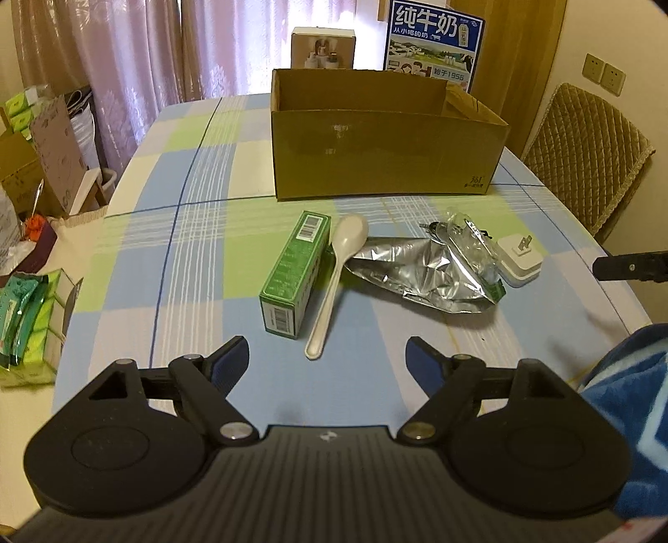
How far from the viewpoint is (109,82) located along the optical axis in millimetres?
1044

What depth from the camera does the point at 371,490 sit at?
0.044 m

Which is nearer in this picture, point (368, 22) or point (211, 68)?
point (368, 22)

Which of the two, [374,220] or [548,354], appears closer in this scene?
[548,354]

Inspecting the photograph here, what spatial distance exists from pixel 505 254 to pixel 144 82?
161.4 cm

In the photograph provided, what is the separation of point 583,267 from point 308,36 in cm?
63.9

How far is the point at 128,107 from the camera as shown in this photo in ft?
3.872

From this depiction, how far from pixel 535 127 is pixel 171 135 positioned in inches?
46.82

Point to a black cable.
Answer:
(432, 228)

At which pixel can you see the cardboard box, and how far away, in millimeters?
[387, 141], 359 millimeters

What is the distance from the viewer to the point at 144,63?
104.6 cm

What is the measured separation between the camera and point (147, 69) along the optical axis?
3.520ft

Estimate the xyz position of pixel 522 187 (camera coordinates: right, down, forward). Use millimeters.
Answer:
(360, -146, 487)

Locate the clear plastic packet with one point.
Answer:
[467,238]

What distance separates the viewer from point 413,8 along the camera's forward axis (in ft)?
1.629

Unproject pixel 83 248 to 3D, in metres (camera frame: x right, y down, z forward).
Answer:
(-0.677, -0.048, 0.660)

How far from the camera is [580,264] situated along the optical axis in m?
0.362

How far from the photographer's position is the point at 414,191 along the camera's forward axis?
0.429 metres

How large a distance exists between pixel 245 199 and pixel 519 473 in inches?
16.36

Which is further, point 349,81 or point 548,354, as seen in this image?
point 349,81

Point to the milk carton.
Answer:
[434, 37]

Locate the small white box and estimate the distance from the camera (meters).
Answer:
[323, 44], 0.506 meters
